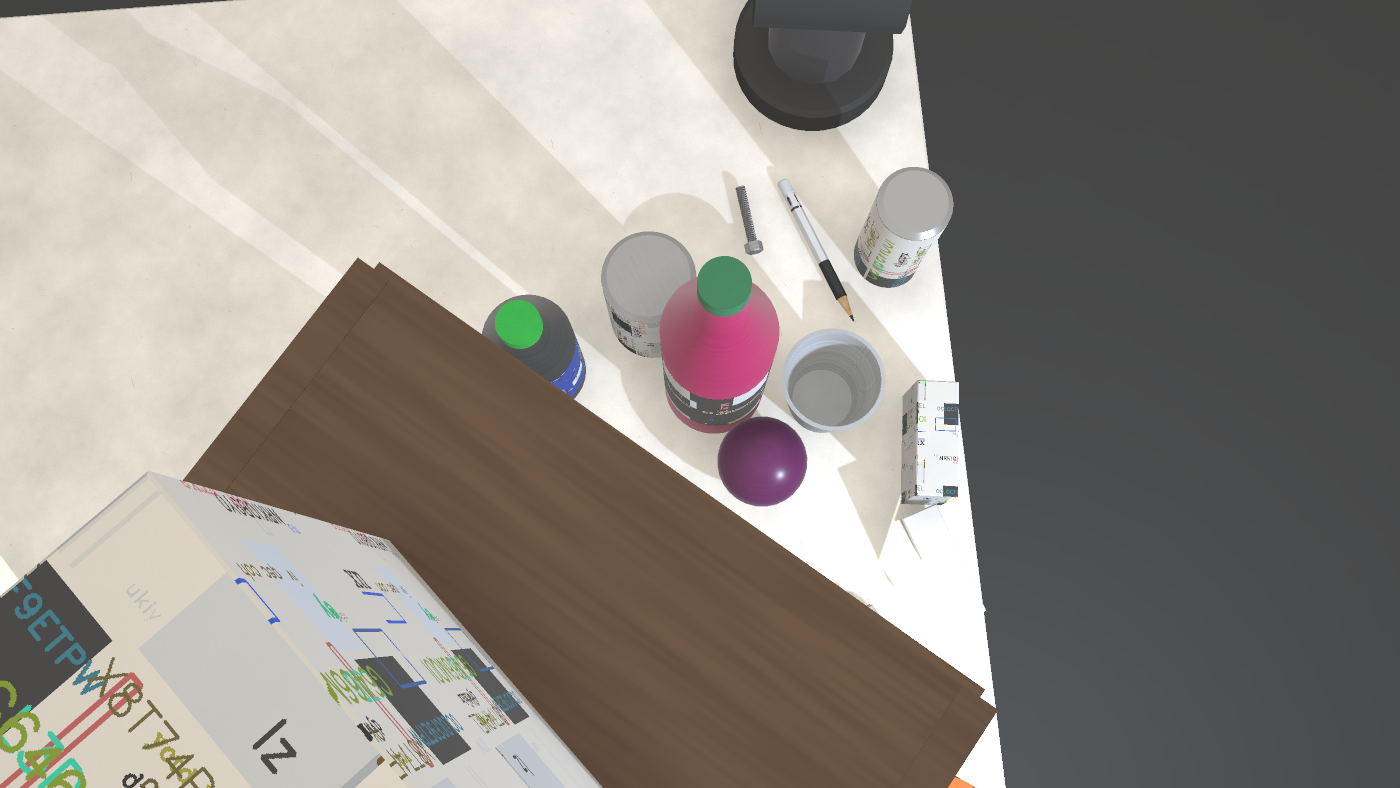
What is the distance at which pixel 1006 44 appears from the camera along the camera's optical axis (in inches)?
74.47

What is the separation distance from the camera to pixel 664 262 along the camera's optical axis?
0.88m

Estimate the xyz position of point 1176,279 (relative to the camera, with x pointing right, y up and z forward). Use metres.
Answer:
(0.681, 0.164, 1.829)

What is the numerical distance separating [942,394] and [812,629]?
0.47 m

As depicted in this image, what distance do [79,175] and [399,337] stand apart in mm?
658

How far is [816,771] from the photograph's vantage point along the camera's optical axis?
472mm

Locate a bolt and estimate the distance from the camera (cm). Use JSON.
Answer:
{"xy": [748, 223], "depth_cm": 100.6}

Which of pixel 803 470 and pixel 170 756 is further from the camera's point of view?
pixel 803 470

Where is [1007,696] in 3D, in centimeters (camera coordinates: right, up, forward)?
(41.4, -40.7, 172.3)

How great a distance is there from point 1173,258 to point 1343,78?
0.39 metres

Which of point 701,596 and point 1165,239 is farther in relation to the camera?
point 1165,239

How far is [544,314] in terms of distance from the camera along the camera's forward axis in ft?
2.83

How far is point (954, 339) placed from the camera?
5.941ft

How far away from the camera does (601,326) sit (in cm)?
99.9

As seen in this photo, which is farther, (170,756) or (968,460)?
(968,460)

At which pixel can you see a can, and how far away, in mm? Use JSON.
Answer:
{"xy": [902, 226], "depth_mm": 876}

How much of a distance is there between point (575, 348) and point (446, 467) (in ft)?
1.36

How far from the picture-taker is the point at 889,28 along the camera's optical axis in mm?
881

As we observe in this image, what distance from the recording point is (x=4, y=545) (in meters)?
0.96
